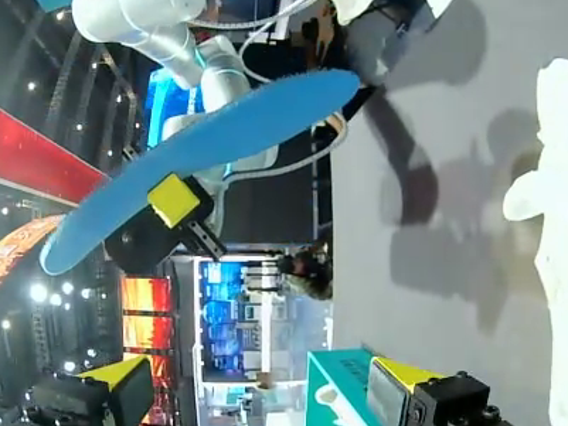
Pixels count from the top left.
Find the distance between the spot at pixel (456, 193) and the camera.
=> About 383 millimetres
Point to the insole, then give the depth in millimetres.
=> (200, 164), 170 millimetres
